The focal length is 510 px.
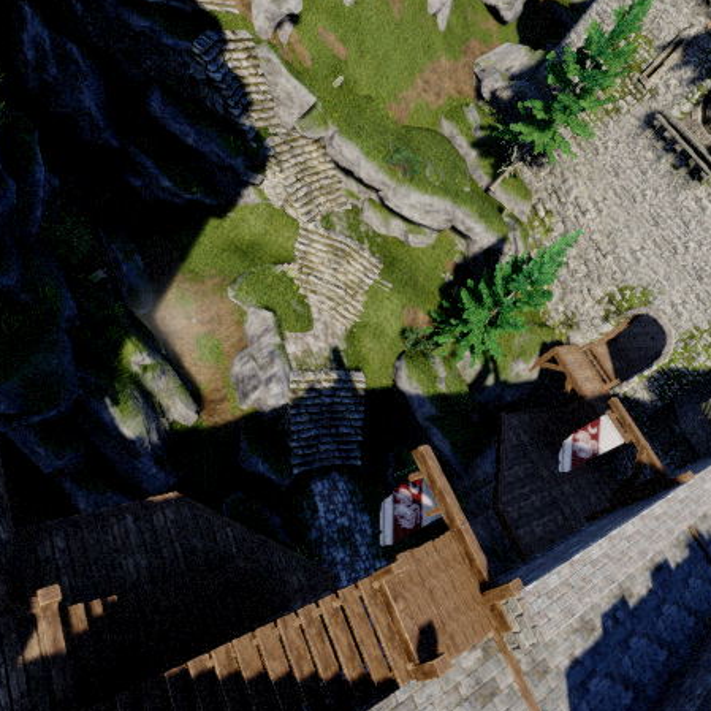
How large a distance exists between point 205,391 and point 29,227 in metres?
8.29

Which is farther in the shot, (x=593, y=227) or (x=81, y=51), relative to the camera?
(x=593, y=227)

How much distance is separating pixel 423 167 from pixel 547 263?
29.4 feet

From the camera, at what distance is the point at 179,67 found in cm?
2041

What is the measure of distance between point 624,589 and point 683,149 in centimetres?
2178

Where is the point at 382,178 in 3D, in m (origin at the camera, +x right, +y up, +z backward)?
(1.36, 8.51, -25.30)

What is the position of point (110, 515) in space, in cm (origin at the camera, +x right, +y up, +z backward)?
(-628, -415, -1292)

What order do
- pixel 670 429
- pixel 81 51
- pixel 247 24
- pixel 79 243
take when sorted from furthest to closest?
pixel 670 429 > pixel 247 24 > pixel 81 51 > pixel 79 243

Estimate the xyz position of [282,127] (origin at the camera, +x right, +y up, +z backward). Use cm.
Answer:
(-328, 1033, -2411)

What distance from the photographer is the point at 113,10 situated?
19160 mm

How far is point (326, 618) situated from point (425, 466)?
150 inches

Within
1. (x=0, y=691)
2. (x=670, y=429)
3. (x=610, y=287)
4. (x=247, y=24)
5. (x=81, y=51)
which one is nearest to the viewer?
(x=0, y=691)

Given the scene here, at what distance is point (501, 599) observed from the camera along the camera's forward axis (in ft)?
30.8

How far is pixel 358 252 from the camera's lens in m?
24.6

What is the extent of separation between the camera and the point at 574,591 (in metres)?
9.96

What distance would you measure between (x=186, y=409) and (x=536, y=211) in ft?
73.6

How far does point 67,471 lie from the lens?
1553 centimetres

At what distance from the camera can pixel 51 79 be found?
747 inches

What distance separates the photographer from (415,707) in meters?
7.99

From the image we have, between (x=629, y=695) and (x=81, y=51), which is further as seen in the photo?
(x=81, y=51)

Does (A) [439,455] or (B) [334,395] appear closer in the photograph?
(B) [334,395]

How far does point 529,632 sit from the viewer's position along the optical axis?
9131mm

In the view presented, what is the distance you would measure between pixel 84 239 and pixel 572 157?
75.9 feet
